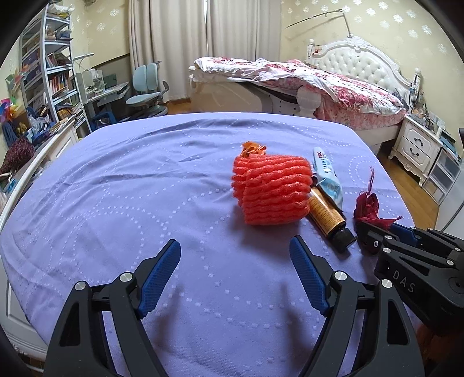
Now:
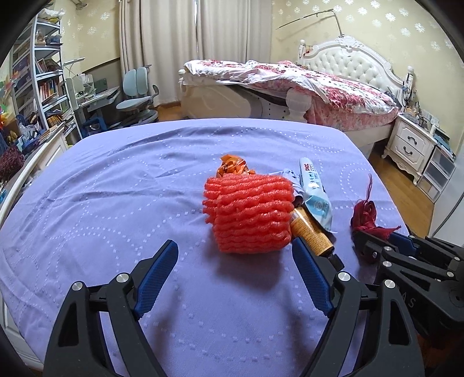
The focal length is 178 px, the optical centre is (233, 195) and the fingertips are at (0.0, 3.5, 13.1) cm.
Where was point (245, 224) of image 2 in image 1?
[271, 194]
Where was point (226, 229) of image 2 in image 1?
[253, 200]
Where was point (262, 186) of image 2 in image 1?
[285, 163]
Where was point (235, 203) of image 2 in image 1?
[262, 176]
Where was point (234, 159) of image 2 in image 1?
[255, 145]
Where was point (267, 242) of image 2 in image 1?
[290, 210]
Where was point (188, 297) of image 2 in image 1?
[215, 266]
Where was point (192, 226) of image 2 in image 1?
[216, 204]
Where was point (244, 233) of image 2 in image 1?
[270, 203]
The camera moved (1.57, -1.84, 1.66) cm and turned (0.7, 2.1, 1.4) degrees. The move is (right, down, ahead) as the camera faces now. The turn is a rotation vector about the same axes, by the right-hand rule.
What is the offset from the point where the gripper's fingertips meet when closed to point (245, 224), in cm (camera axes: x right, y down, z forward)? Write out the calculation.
In image 1: (271, 194)
Lens distortion: small
Without the rotation = (271, 194) rotated by (-0.7, -2.1, -1.4) degrees = (264, 195)
Parallax in y = 195 − 224 = -29 px
Pixels from centre = 195 − 195 = 0 px
Depth = (focal length × move down − pixels from centre × move ahead) ÷ parallax = (178 × (-1.84) − 0 × 1.66) ÷ (-29) = (-327.52 − 0) ÷ (-29) = -327.52 ÷ (-29) = 11.3 cm
Right of the camera = (x − centre x) × depth ÷ focal length = (245 − 233) × 11.3 ÷ 178 = 0.8 cm
Down from the camera = (y − centre y) × depth ÷ focal length = (224 − 195) × 11.3 ÷ 178 = 1.8 cm
Offset = (right, down, depth) − fingertips = (0.8, 1.8, 11.3) − (0.0, 3.5, 13.1) = (0.8, -1.7, -1.8) cm
Is that point where the fingertips would close? no
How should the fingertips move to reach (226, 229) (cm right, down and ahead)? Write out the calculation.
In image 1: (253, 200)
Lens distortion: small
Without the rotation = (253, 200) rotated by (-0.7, -2.1, -1.4) degrees = (247, 202)
Parallax in y = 202 − 229 = -27 px
Pixels from centre = 202 − 195 = 7 px
Depth = (focal length × move down − pixels from centre × move ahead) ÷ parallax = (178 × (-1.84) − 7 × 1.66) ÷ (-27) = (-327.52 − 11.62) ÷ (-27) = -339.14 ÷ (-27) = 12.6 cm
Right of the camera = (x − centre x) × depth ÷ focal length = (226 − 233) × 12.6 ÷ 178 = -0.5 cm
Down from the camera = (y − centre y) × depth ÷ focal length = (229 − 195) × 12.6 ÷ 178 = 2.4 cm
Offset = (right, down, depth) − fingertips = (-0.5, 2.4, 12.6) − (0.0, 3.5, 13.1) = (-0.5, -1.1, -0.5) cm
Is that point where the fingertips would close? maybe
